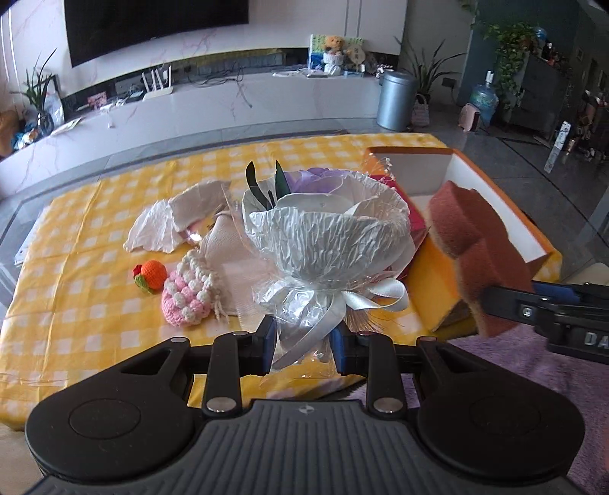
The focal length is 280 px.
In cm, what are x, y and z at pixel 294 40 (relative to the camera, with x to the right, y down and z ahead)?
(-7.9, -141.8, 149.5)

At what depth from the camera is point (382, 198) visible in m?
0.120

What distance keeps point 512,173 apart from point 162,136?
7.687ft

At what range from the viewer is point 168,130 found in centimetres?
149.3

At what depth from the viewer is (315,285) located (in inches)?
4.99

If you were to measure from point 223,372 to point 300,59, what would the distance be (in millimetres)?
2084

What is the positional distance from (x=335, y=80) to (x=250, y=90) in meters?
0.553

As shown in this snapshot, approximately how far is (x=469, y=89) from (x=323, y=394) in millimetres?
2864

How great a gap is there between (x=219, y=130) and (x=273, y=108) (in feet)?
1.197

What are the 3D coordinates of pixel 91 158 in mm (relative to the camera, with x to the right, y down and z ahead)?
(-1413, -628, 1400)

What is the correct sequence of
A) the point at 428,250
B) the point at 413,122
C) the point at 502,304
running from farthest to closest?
1. the point at 413,122
2. the point at 428,250
3. the point at 502,304

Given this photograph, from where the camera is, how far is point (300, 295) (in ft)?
0.430

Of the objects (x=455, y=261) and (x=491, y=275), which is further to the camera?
(x=455, y=261)

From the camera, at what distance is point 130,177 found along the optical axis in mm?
566

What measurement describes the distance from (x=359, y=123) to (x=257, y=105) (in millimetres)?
690

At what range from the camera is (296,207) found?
0.121 metres

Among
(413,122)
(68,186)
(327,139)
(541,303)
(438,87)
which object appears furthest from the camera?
(438,87)

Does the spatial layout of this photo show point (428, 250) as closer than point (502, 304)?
No

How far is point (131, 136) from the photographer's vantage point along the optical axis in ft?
4.661

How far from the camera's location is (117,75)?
1.273 metres

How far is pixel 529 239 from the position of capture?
0.345 metres

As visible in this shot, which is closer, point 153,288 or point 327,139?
point 153,288

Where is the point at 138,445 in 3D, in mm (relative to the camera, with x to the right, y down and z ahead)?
(-35, 40, 41)
